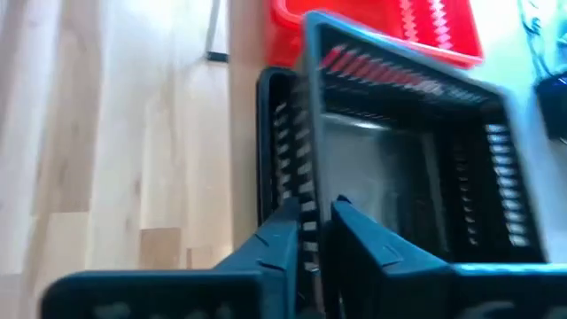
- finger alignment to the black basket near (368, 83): right 3.0 centimeters and up 4.1 centimeters
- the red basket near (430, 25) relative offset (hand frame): right 12.2 centimeters, up 8.1 centimeters and forward 19.8 centimeters
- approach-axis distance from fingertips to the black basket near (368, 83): 5.3 centimeters
